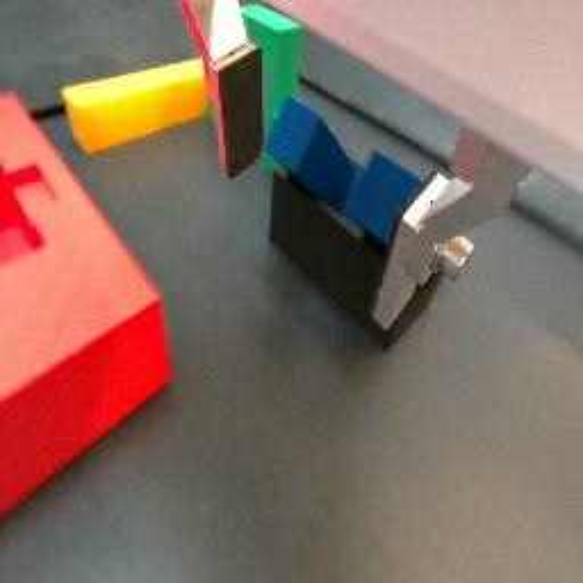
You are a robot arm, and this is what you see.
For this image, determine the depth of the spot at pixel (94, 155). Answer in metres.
approx. 0.350 metres
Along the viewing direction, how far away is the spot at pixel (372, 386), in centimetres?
approx. 22.2 centimetres
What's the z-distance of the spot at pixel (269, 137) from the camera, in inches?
approx. 9.1 inches
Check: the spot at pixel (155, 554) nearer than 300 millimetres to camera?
yes
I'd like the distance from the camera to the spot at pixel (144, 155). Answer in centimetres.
approx. 35.9 centimetres
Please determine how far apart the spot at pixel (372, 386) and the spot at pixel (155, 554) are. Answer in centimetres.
approx. 13.7 centimetres
